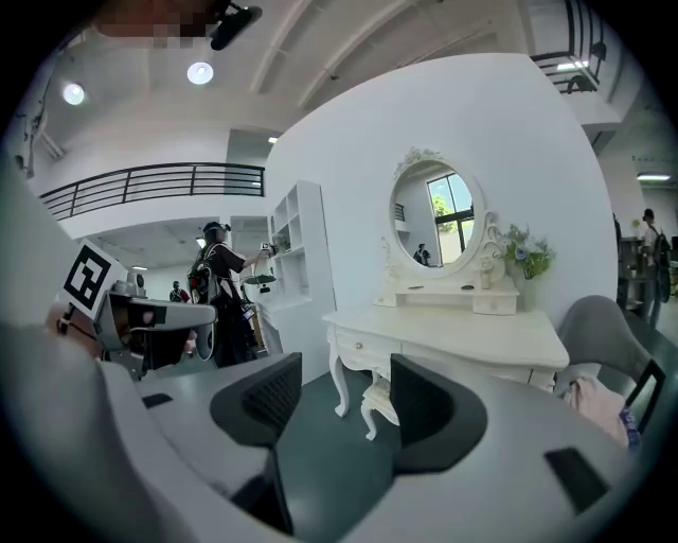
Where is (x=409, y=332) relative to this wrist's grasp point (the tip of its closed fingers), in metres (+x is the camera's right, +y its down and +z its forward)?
(0.248, 0.148, 0.419)

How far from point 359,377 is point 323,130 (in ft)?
7.977

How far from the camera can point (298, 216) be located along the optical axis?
1463 millimetres

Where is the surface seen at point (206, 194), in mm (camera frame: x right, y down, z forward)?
(-2659, -1593, 2424)

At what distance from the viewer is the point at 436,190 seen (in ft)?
2.308

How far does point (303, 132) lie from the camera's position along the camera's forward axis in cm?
163.1

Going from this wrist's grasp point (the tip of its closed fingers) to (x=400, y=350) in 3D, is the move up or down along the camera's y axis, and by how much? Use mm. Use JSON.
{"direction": "down", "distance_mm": 212}

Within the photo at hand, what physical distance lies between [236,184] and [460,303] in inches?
163.40

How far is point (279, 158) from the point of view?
229.0 cm

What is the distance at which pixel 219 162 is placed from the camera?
2.587m

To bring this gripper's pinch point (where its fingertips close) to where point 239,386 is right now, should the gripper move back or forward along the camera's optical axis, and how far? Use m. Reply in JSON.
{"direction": "back", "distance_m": 0.053}

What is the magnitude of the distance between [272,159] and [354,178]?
254.7 centimetres

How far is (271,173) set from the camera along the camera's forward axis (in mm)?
2612

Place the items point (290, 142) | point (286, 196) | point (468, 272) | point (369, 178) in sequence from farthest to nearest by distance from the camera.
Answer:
point (290, 142), point (286, 196), point (369, 178), point (468, 272)

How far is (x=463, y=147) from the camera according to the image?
0.533 metres

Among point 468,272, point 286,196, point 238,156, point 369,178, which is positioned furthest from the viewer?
point 238,156

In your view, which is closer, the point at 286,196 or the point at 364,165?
the point at 364,165

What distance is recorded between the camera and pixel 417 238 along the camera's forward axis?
0.832 meters

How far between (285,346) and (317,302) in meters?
0.465

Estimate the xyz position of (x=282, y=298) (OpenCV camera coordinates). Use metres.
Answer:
(-0.648, 0.257, 1.712)

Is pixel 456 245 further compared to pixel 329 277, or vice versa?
pixel 329 277

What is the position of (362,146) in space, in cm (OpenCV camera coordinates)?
(15.9, -93.6, 98.4)

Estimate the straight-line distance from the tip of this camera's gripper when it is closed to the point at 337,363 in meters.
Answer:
0.893

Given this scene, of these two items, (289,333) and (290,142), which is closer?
(289,333)

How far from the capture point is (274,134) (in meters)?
3.386

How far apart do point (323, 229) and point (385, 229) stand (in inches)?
28.04

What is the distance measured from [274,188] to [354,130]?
1.962m
